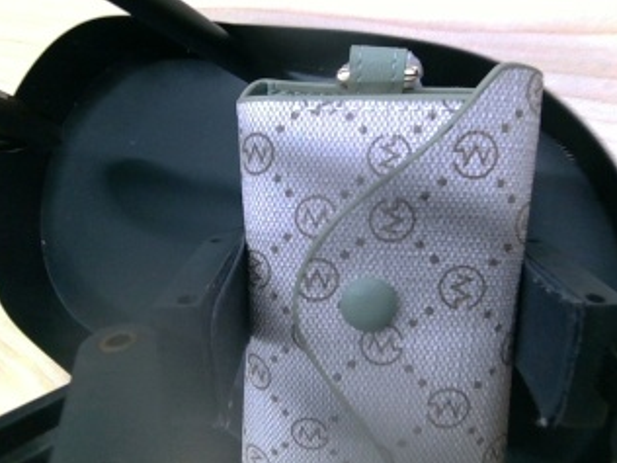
1. So how far away from us is pixel (594, 368) in this picture? [mm] Tell me briefly.
Along the camera's viewing axis, pixel (594, 368) is 66 millimetres out.
2. Tell me the distance from the viewpoint to pixel (291, 430). [mm] Tell me briefly.
Pixel (291, 430) appears at a camera distance of 88 millimetres.
3. Does pixel (32, 172) sit beyond the 600 millimetres mark from the camera? Yes or no?
no
4. How much greater is the camera distance to pixel (231, 145) than to pixel (576, 247)? [mm] Tell me briefly.
Measured from the camera, pixel (231, 145) sits behind pixel (576, 247) by 71 millimetres.
